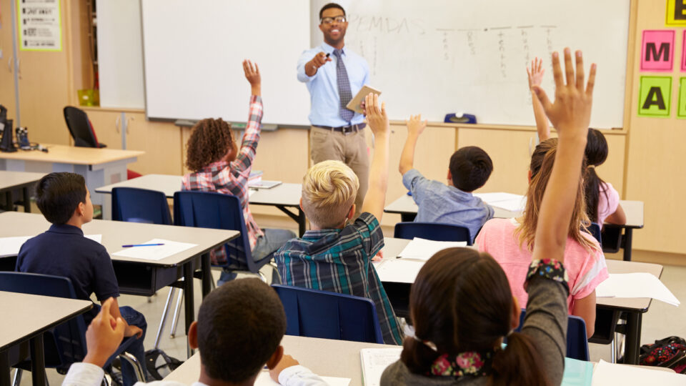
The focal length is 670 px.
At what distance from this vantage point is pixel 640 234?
16.9 ft

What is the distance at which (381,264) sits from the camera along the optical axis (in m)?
2.56

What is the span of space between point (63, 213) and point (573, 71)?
1.90 m

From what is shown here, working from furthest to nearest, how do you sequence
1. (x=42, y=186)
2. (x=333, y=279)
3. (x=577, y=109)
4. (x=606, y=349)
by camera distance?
(x=606, y=349) → (x=42, y=186) → (x=333, y=279) → (x=577, y=109)

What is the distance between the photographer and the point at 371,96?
2.29m

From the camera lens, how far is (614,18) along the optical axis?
197 inches

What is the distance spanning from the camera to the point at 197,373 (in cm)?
156

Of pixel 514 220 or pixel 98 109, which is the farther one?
pixel 98 109

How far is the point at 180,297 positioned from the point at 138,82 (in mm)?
3596

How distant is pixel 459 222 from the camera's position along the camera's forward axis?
3170 millimetres

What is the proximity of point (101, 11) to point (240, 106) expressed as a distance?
1.81m

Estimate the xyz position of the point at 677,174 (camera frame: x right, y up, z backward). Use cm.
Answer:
(246, 13, -496)

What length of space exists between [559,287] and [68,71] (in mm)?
6674

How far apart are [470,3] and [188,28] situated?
2626 mm

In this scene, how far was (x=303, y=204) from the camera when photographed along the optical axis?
2049 mm

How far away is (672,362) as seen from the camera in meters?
2.65

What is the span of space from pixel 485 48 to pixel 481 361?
470 cm

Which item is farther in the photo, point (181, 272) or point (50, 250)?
point (181, 272)

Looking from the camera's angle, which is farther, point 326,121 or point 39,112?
point 39,112

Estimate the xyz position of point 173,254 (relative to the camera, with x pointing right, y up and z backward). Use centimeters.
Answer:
(-69, -25, -273)

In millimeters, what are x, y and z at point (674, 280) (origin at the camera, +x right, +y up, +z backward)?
(2340, -619, -4766)

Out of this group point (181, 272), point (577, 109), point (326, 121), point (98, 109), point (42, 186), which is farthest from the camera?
point (98, 109)

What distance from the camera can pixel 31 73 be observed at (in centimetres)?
691
